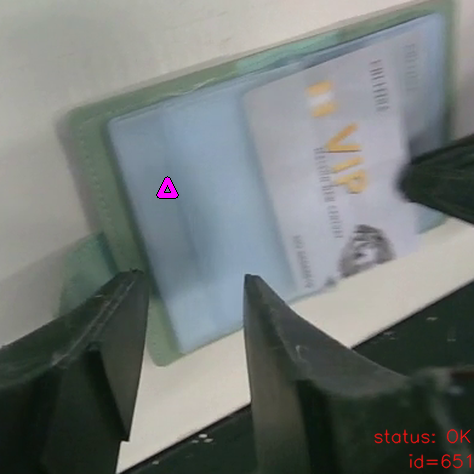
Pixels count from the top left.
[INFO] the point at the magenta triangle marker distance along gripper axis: 3.1 cm.
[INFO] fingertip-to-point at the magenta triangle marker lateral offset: Left by 0.9 cm.
